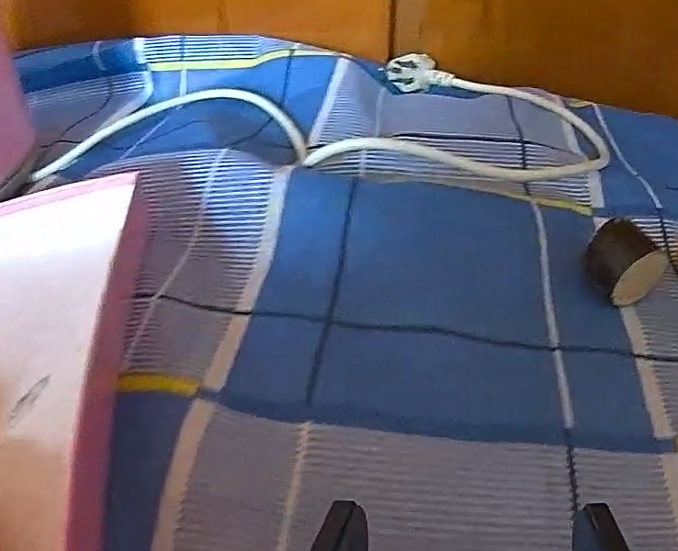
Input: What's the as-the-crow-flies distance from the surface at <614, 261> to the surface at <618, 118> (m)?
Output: 0.214
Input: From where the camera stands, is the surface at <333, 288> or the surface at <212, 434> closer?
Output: surface at <212, 434>
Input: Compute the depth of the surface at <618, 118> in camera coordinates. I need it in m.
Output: 0.378
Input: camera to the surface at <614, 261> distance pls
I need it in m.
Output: 0.222
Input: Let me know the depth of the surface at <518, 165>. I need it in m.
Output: 0.307
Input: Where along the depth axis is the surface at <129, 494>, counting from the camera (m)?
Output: 0.167
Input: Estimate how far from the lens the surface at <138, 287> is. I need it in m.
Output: 0.243
